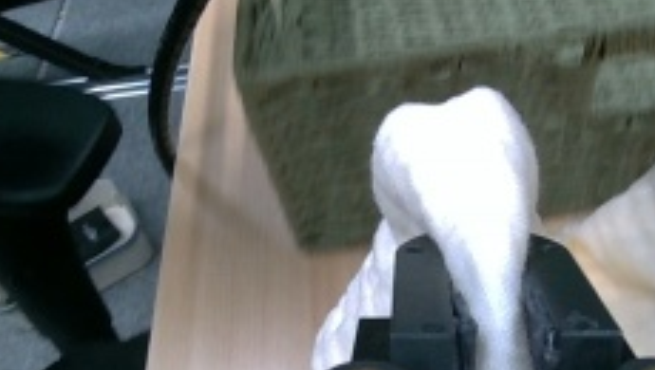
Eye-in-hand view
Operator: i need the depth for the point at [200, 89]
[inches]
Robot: 17.1 inches.
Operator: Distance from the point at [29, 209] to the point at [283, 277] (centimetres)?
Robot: The distance is about 14.0 centimetres.
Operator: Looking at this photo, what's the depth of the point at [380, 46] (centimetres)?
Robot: It's roughly 43.0 centimetres from the lens.
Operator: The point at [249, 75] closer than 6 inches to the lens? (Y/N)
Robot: N
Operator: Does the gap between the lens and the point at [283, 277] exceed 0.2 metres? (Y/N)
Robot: Y
